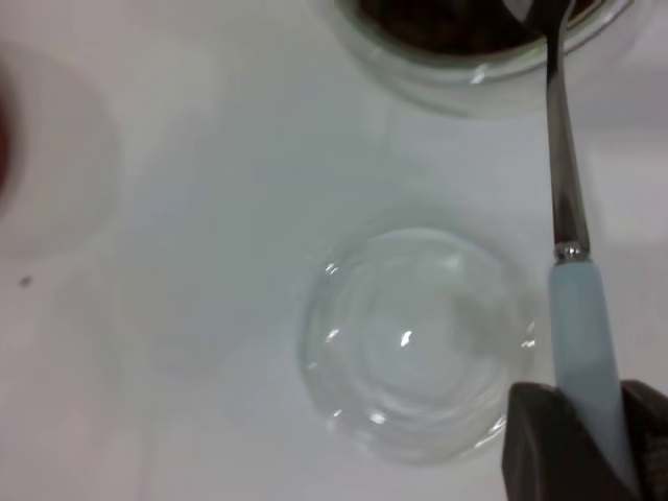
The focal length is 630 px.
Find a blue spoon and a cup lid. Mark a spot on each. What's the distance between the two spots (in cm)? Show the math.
Blue spoon: at (583, 334), depth ≈ 9.8 cm
Cup lid: at (419, 346), depth ≈ 24.3 cm
Gap in the image plane ≈ 2.3 cm
Depth gap = 24.3 − 9.8 = 14.5 cm
Distance = √(gap in the image plane² + depth gap²) = √(2.3² + 14.5²) = 14.7 cm
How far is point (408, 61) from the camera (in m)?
0.201
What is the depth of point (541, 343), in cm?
23.0
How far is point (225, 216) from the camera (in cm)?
25.8
